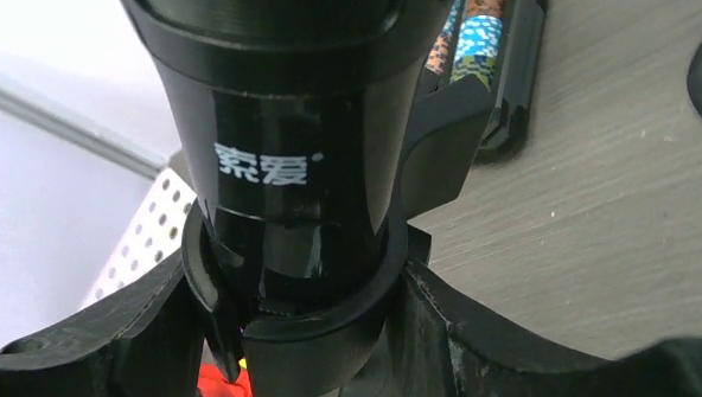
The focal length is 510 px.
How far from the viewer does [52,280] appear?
0.86 metres

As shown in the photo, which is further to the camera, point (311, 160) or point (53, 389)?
point (311, 160)

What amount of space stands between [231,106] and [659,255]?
368mm

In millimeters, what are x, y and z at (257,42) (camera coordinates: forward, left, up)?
(64, 12, 20)

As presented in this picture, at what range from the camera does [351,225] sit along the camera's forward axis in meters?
0.10

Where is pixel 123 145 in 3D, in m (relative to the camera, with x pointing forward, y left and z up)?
(1.030, 0.474, 0.111)

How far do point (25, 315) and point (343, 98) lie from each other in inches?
36.75

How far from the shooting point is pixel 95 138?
0.99 metres

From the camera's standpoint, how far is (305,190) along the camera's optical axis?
90 mm

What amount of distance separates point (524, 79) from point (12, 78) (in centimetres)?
88.2

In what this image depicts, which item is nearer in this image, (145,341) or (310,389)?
(145,341)

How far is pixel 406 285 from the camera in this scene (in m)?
0.12

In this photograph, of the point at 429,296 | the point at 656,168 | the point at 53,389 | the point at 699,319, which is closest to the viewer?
the point at 53,389

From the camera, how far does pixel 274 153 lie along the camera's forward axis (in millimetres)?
82

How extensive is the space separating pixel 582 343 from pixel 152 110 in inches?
32.90

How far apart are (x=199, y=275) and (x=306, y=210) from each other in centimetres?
3.6

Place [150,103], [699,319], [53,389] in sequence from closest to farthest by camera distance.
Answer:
[53,389], [699,319], [150,103]

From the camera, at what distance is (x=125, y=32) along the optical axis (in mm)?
795

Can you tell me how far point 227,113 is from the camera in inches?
2.97

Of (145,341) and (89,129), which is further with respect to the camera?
(89,129)

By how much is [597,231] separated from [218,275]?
13.87 inches

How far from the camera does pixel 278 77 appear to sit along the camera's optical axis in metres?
0.07

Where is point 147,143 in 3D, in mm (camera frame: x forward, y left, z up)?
(1032, 424, 114)
